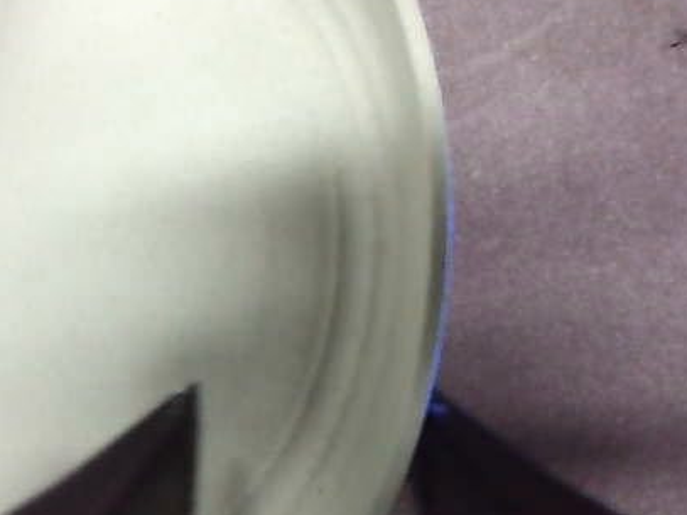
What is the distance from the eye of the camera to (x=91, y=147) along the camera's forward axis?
0.171m

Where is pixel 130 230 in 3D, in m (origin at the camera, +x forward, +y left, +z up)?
(0.164, 0.046, 0.006)

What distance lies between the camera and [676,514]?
216 mm

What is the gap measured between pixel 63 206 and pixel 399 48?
9.5cm

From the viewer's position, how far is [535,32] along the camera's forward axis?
0.803ft

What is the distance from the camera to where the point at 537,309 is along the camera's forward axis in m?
0.238

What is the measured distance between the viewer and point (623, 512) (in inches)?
8.72

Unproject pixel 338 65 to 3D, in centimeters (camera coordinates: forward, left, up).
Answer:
(13.5, 0.1, 3.4)

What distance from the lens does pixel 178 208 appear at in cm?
15.8

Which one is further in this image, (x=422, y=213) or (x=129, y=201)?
(x=129, y=201)

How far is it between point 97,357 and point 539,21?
0.557ft

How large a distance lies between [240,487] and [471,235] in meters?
0.134

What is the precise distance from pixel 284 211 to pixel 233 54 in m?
0.035

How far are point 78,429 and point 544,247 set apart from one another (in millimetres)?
146

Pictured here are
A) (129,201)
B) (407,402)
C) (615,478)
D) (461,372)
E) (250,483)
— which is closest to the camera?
(407,402)

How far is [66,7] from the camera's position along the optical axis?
0.175m

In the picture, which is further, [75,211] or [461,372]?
[461,372]

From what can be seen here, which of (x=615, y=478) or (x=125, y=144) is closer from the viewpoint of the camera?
(x=125, y=144)

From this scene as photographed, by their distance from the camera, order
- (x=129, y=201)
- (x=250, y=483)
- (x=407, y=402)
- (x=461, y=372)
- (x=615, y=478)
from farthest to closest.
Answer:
(x=461, y=372)
(x=615, y=478)
(x=129, y=201)
(x=250, y=483)
(x=407, y=402)

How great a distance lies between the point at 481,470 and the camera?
0.324 ft

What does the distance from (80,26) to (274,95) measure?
58 mm

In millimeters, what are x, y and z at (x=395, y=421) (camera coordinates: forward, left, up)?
(110, -7, -23)

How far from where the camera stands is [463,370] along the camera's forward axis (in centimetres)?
24.8
